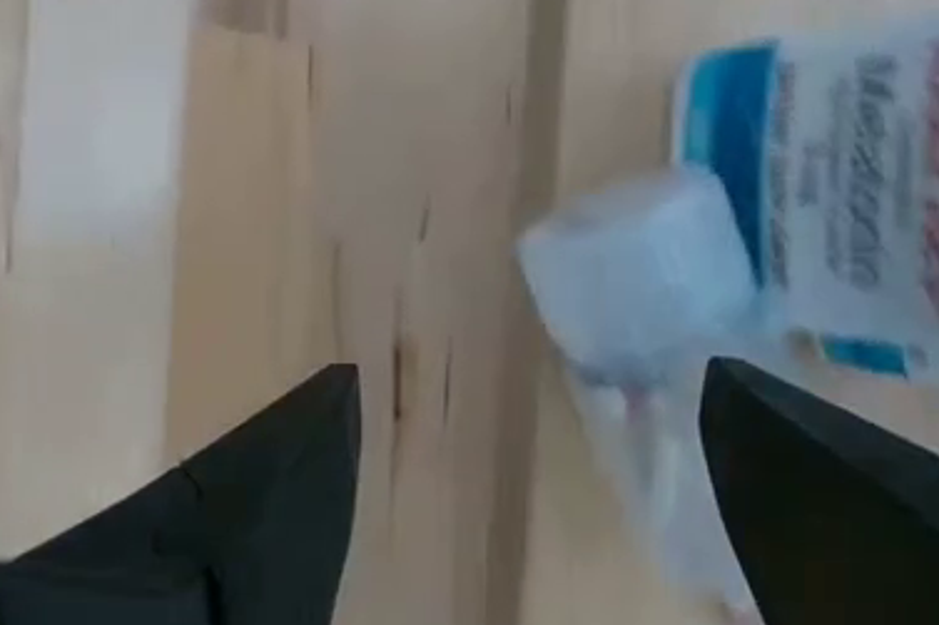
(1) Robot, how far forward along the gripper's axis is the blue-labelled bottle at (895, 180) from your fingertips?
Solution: Something like 13 mm.
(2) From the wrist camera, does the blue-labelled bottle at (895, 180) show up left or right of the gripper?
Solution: Right, I think.
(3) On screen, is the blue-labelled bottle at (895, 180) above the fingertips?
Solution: Yes.
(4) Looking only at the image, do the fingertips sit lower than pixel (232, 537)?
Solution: No.
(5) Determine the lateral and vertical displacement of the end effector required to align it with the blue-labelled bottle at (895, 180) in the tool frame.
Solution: Shift 51 mm right and 27 mm up.
